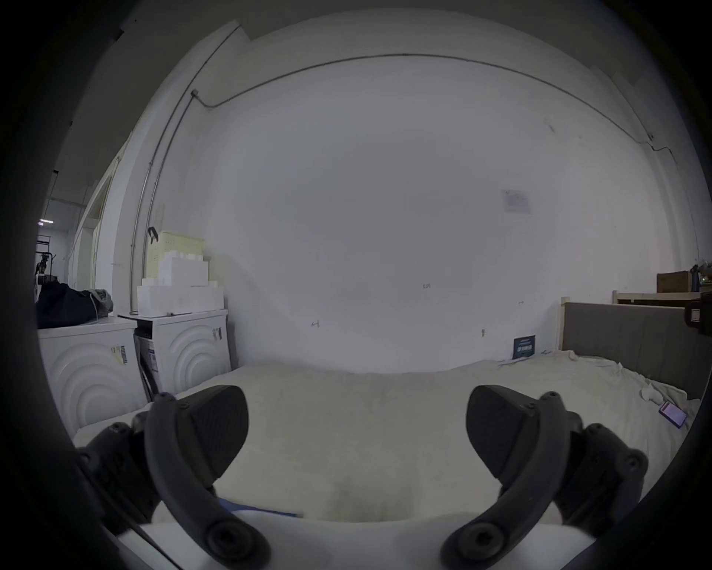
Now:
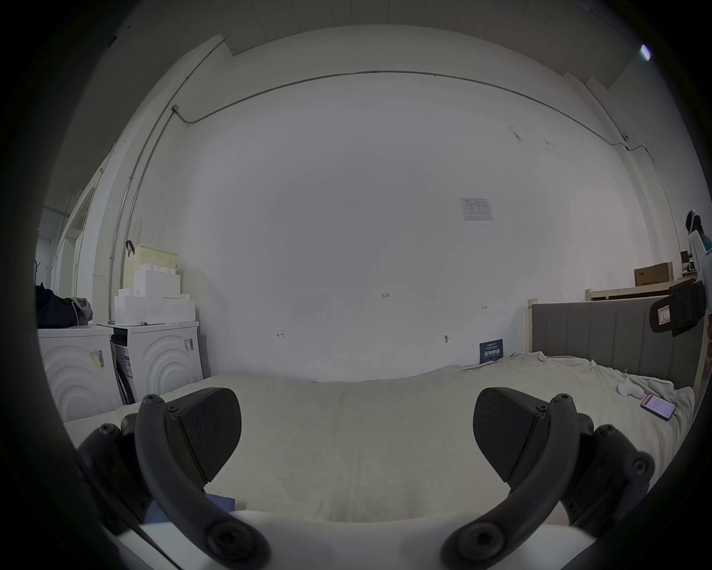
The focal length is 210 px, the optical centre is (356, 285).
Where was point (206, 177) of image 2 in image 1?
[232, 161]
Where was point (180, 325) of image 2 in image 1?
[208, 314]
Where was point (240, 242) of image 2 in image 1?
[272, 228]
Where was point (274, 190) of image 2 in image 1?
[308, 174]
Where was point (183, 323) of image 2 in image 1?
[211, 311]
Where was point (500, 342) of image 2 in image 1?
[532, 338]
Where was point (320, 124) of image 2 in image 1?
[353, 108]
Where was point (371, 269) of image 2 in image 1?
[411, 259]
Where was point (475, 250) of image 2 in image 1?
[514, 244]
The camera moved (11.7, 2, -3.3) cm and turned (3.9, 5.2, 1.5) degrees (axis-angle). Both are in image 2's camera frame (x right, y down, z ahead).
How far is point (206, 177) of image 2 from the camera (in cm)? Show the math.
Match in image 1: (232, 161)
Lens distortion: too large to triangulate
Depth: about 139.2 cm
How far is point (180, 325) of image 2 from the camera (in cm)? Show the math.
Match in image 1: (208, 314)
Lens distortion: too large to triangulate
Depth: about 97.6 cm
